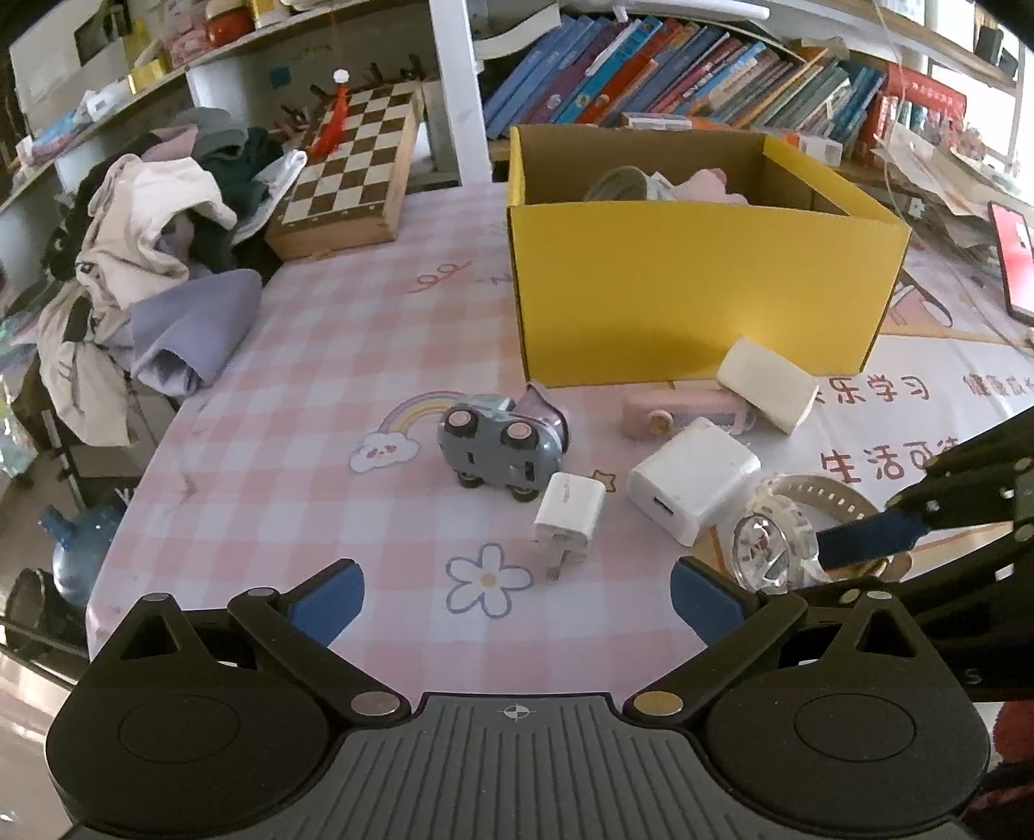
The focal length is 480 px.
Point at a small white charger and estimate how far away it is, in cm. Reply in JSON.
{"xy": [569, 517], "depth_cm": 20.0}
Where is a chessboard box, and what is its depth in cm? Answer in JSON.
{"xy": [349, 175], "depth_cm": 44.8}
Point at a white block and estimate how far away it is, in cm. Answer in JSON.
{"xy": [766, 385], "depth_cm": 22.7}
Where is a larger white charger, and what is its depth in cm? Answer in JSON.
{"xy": [692, 488], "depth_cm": 20.4}
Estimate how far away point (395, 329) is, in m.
0.352
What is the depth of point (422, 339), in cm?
33.9
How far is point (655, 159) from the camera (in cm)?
35.5
